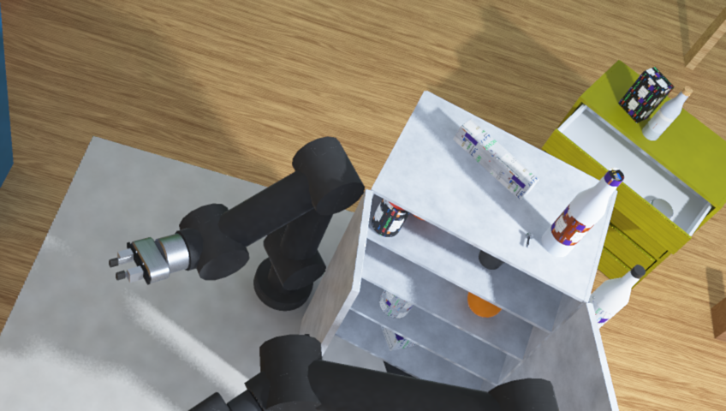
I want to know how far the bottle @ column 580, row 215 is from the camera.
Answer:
1.5 m.
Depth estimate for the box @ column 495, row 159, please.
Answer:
1.6 m.
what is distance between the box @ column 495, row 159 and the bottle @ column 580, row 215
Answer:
0.2 m.
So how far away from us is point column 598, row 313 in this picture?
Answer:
2.1 m.
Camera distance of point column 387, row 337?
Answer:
2.0 m.
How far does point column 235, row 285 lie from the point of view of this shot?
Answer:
2.0 m.
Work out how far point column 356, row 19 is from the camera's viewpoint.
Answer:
3.7 m.
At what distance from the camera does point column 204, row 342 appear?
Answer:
1.9 m.
